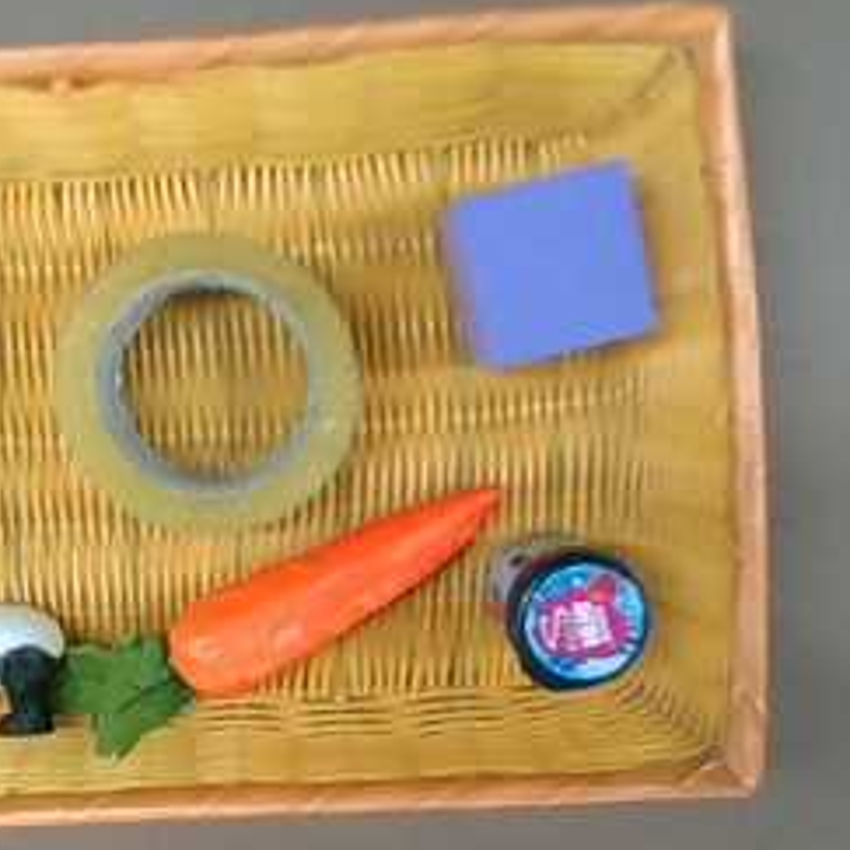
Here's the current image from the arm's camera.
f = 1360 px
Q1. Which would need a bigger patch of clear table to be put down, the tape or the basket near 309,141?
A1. The basket.

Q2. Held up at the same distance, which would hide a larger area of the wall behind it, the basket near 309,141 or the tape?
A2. The basket.

